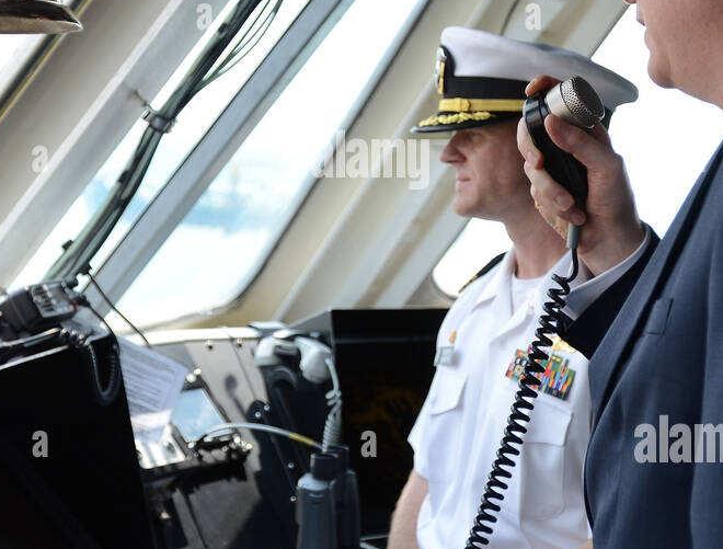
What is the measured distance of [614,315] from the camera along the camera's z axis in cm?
152

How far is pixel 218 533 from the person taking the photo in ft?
8.49

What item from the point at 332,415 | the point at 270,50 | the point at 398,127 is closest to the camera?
the point at 332,415

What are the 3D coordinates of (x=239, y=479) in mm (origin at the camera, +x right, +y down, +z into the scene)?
(-312, 522, 2800)

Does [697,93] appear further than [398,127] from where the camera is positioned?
No

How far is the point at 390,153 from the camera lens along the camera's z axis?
4.52 meters

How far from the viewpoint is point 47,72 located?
2.57 meters

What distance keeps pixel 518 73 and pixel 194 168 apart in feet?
5.02

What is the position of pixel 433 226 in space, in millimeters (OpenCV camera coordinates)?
(327, -221, 4899)

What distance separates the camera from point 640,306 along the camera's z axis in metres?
1.10

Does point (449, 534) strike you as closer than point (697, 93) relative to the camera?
No

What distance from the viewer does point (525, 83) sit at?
229cm

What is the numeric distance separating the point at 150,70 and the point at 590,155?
57.1 inches

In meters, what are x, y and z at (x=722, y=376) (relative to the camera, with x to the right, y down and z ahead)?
(0.30, 0.08, 0.90)

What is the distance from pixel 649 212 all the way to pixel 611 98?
3406 millimetres

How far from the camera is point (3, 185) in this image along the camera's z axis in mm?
2612

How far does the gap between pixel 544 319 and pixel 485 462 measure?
14.7 inches

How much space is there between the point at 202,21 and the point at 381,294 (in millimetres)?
2582

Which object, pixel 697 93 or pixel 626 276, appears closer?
pixel 697 93

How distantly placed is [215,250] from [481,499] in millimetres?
2737

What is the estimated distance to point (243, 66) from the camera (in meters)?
3.52

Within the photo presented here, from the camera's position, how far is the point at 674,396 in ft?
3.36

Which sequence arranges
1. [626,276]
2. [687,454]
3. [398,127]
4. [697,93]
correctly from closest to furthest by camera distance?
[687,454] → [697,93] → [626,276] → [398,127]
